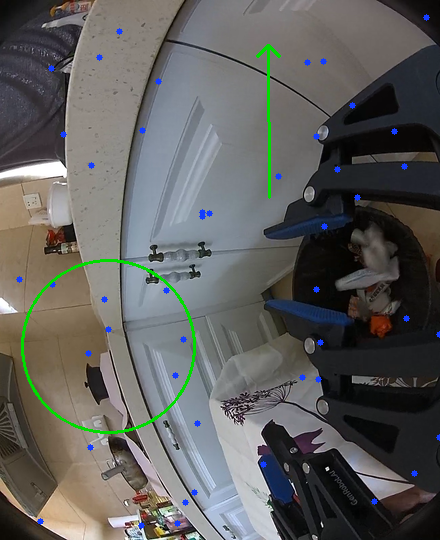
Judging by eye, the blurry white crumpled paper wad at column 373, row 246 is 0.283 meters from the camera.
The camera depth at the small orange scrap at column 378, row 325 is 0.307 meters.
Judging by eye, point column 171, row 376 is 0.625 meters from the camera.
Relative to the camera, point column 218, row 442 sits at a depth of 0.543 meters.
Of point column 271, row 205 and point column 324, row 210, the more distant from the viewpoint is point column 271, row 205.
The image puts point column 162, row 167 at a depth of 0.211 meters.
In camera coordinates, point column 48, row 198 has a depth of 0.529 meters.
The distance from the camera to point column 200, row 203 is 0.292 meters.
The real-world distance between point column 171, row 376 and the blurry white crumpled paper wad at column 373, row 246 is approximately 0.675 meters.
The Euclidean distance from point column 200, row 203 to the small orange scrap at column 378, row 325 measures 0.397 meters.
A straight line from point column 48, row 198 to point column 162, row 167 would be 0.644 meters long.
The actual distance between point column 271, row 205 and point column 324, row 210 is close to 0.302 meters.
